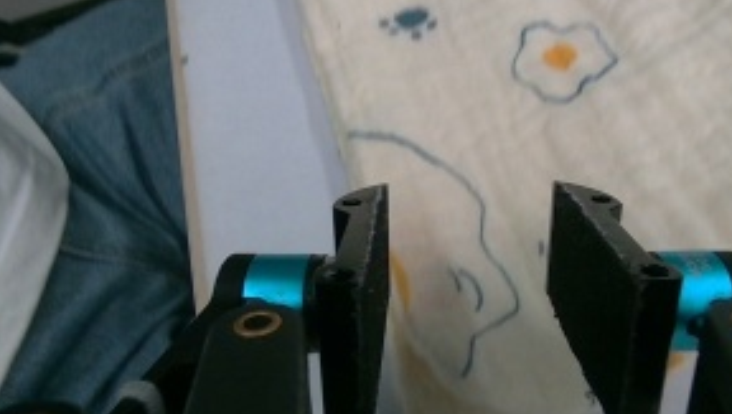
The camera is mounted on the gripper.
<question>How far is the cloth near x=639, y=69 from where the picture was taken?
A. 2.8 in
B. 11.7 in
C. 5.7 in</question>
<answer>C</answer>
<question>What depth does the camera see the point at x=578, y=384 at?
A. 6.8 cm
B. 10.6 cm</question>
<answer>B</answer>
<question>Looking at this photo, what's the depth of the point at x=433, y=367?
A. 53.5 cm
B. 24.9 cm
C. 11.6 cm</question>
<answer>C</answer>
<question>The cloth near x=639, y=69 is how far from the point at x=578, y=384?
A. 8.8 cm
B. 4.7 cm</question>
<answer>A</answer>
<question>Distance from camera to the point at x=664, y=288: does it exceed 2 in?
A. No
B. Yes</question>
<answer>B</answer>
